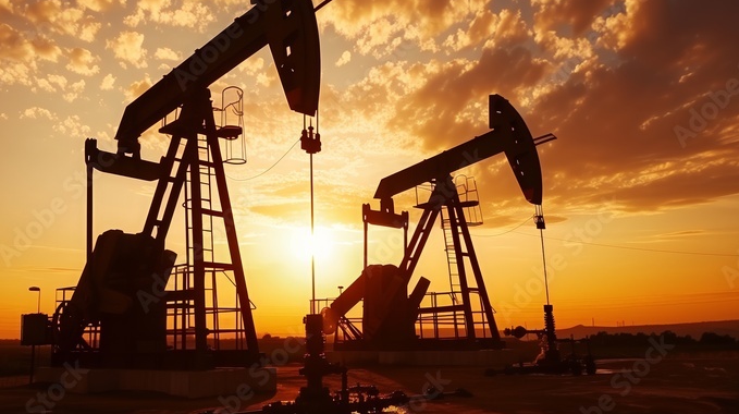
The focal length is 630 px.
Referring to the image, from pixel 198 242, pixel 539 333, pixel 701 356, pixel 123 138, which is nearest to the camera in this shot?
pixel 198 242

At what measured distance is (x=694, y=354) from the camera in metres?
31.6

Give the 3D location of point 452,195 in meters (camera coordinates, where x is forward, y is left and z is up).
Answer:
(24.32, -3.08, 0.45)

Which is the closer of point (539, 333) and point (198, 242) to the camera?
point (198, 242)

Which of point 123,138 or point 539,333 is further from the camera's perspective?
point 539,333

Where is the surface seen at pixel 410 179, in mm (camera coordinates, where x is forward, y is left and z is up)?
(25328, -1593, 1125)

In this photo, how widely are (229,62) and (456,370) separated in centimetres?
1275

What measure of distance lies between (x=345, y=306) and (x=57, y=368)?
1233cm

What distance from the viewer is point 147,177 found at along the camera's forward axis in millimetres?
15676

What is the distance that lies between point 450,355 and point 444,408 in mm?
12415

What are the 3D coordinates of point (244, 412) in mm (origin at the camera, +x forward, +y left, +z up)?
(10289, 2077, -3379)

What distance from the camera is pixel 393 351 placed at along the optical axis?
24529 mm

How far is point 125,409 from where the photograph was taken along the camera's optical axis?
36.9 ft

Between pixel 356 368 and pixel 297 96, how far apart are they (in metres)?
14.0

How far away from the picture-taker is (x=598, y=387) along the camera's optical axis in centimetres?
1481

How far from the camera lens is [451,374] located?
64.1 feet

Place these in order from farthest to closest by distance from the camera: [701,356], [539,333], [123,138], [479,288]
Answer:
[701,356]
[479,288]
[539,333]
[123,138]

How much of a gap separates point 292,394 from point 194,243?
4032 mm

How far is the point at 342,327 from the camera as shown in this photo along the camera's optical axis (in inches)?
1030

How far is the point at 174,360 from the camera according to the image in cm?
1336

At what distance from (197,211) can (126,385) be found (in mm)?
4431

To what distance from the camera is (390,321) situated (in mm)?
24987

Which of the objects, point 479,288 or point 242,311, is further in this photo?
point 479,288
